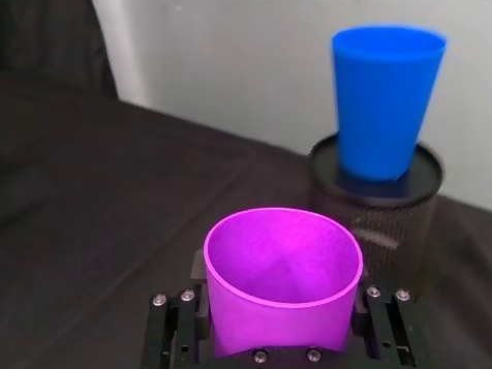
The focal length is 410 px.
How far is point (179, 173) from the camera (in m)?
0.435
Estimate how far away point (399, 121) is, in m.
0.223
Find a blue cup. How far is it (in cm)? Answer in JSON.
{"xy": [387, 63], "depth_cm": 20.3}
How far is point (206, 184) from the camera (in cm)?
41.6
